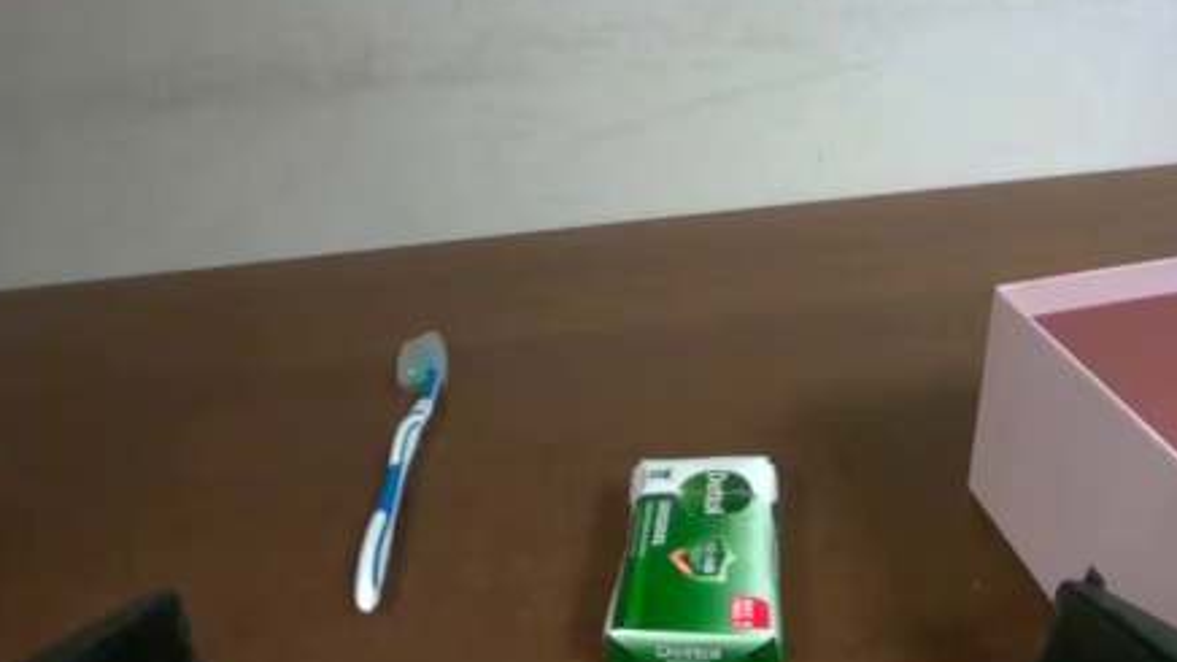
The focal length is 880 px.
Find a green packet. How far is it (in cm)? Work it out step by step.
Location: (692, 620)
Endpoints: (621, 571), (775, 565)
Apparent span = sqrt((775 - 621)**2 + (571 - 565)**2) = 154 px
Physical span ~ 5.2 cm
Depth = focal length * physical span / apparent span = 880 * 5.2 / 154 = 29.7 cm
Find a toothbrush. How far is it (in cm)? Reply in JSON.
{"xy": [422, 363], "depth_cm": 46.4}
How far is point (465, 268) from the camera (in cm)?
58.6
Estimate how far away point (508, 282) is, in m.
0.563
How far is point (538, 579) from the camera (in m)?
0.336
